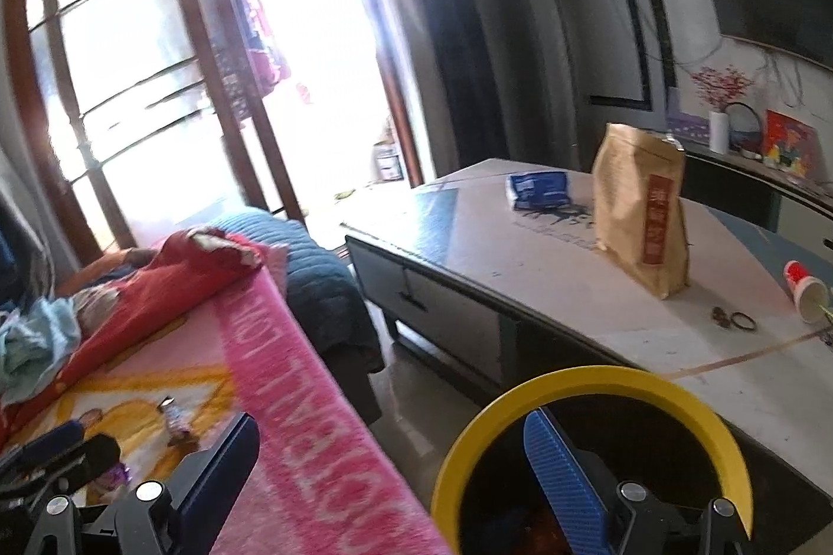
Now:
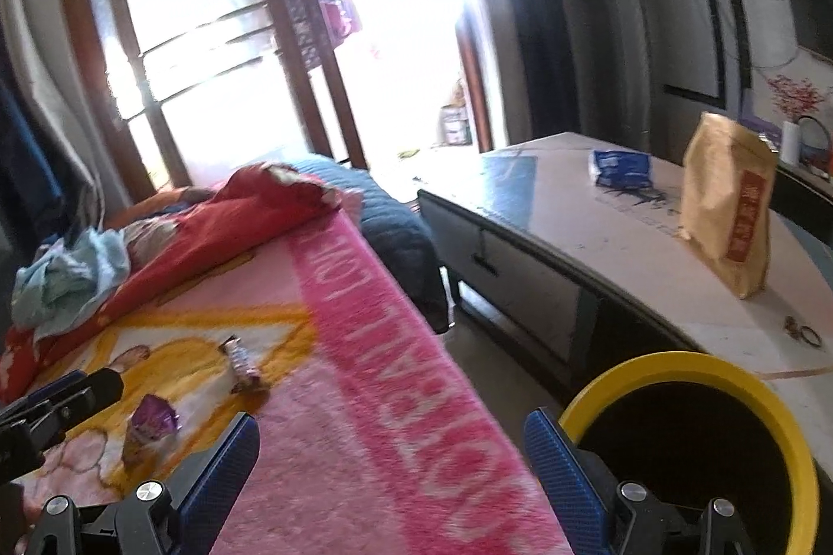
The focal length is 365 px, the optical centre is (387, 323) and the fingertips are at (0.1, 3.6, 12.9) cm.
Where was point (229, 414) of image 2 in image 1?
[169, 463]
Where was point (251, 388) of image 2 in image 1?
[184, 441]
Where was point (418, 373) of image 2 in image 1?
[315, 418]
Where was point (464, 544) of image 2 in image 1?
out of view
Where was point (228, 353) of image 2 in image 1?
[164, 412]
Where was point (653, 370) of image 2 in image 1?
[551, 388]
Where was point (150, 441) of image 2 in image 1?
[107, 492]
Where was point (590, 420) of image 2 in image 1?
[486, 443]
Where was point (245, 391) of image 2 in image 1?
[179, 444]
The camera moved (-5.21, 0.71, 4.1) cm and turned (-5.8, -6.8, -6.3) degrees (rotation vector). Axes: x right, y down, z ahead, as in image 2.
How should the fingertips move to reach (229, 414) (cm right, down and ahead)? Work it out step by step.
Same point in image 1: (169, 463)
Lens distortion: too large to triangulate
Depth ≈ 26.2 cm
Right of the camera ≈ -12.4 cm
Down from the camera ≈ 7.1 cm
From the fingertips = (right, down, depth) - fingertips = (-12.4, 7.1, 26.2) - (0.1, 3.6, 12.9) = (-12.5, 3.5, 13.3) cm
Is that point where the fingertips would close? no
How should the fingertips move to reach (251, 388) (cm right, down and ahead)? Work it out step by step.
Same point in image 1: (184, 441)
Lens distortion: too large to triangulate
Depth ≈ 27.4 cm
Right of the camera ≈ -10.8 cm
Down from the camera ≈ 5.2 cm
From the fingertips = (right, down, depth) - fingertips = (-10.8, 5.2, 27.4) - (0.1, 3.6, 12.9) = (-10.9, 1.6, 14.5) cm
Is that point where the fingertips would close? no
